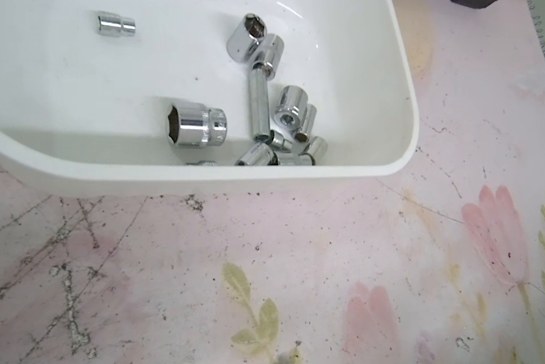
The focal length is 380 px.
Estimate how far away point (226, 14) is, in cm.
26.7
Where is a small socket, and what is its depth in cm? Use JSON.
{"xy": [292, 103], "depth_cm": 25.7}
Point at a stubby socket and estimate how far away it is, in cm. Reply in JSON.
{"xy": [195, 124], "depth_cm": 21.4}
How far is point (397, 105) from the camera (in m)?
0.26
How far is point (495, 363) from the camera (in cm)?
33.9
